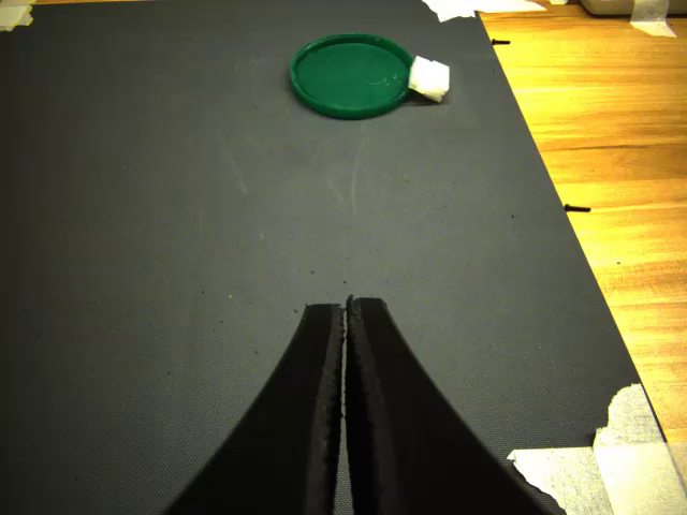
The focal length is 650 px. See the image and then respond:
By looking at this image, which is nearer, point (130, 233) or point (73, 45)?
point (130, 233)

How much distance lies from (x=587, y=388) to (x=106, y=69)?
0.311 meters

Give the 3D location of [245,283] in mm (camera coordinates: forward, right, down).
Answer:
(292, -45, 11)

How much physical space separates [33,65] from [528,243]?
11.78 inches

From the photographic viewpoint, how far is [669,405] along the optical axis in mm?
262

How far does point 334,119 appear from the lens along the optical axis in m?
0.360

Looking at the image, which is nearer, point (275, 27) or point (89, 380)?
point (89, 380)

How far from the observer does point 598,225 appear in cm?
31.8

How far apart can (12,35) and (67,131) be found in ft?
0.337

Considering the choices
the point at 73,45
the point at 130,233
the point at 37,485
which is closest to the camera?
the point at 37,485

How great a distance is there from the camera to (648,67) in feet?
1.289

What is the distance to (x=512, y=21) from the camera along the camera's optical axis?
419mm

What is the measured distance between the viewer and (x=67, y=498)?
237 millimetres

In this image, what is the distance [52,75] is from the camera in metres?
0.381

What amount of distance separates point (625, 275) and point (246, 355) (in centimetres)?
17.4

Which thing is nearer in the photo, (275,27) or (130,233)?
(130,233)

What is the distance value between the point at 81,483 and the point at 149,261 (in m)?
0.101

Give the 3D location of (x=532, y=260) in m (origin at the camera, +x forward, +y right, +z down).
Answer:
(0.301, 0.087, 0.001)

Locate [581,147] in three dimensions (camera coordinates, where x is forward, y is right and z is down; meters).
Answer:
(0.351, 0.126, -0.059)

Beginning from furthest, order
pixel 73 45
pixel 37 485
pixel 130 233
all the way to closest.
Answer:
pixel 73 45 → pixel 130 233 → pixel 37 485

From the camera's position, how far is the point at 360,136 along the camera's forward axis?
1.150ft

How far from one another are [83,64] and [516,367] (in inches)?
11.76

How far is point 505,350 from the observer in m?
0.273
